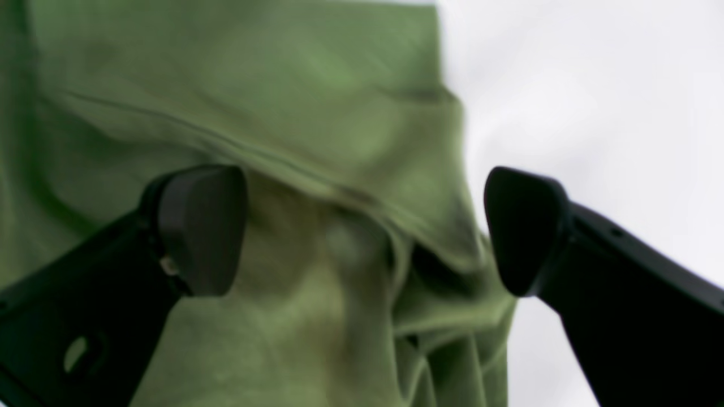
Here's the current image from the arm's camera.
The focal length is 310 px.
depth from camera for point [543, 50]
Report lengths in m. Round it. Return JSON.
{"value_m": 0.18}

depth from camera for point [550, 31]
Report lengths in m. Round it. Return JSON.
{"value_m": 0.18}

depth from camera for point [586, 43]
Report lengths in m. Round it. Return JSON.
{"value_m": 0.18}

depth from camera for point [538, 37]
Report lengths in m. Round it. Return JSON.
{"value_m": 0.18}

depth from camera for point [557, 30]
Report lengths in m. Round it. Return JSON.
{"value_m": 0.18}

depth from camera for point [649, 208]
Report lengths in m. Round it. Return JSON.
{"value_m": 0.19}

